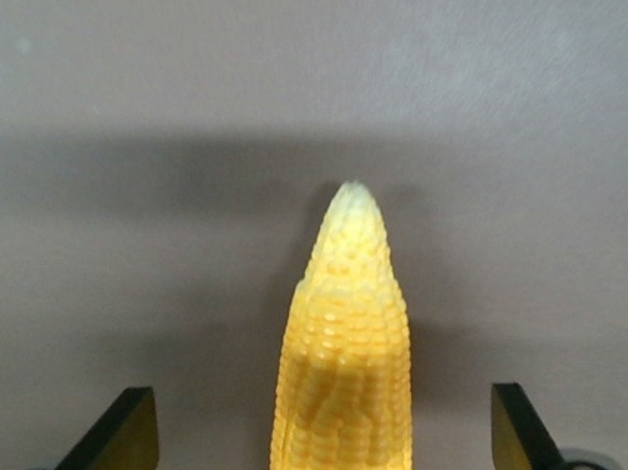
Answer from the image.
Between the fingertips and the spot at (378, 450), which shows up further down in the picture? the spot at (378, 450)
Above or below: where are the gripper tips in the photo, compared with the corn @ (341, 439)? above
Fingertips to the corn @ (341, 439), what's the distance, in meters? 0.017 meters
